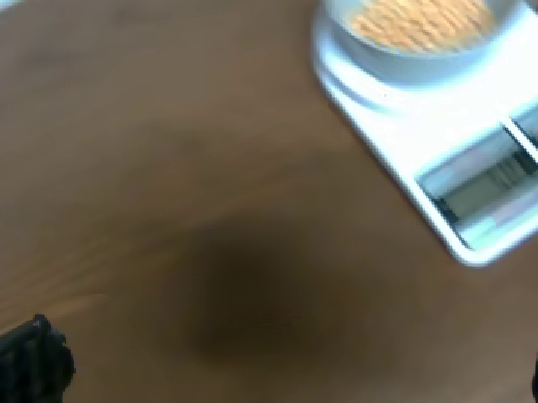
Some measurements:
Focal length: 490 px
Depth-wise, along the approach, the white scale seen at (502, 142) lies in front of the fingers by 212 mm.
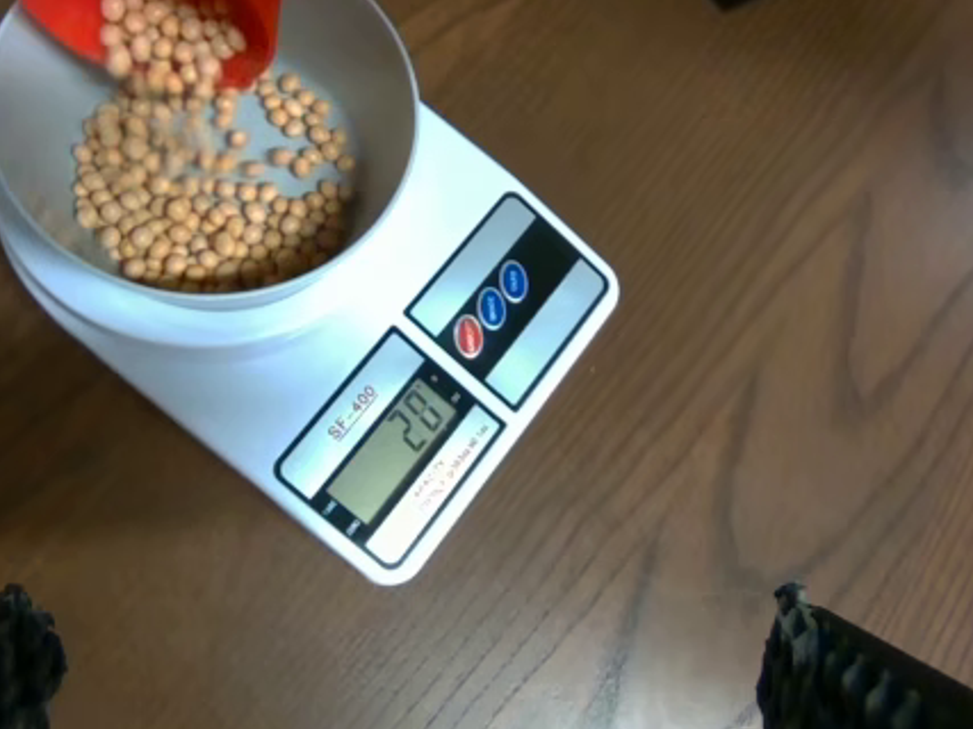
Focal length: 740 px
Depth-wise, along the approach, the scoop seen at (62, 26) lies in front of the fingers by 156 mm.
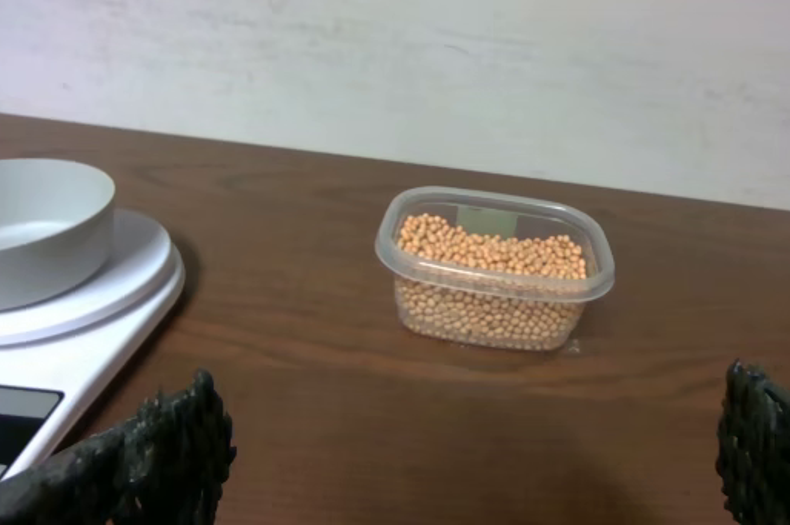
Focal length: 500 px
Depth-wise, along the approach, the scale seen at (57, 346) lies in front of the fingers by 156 mm.
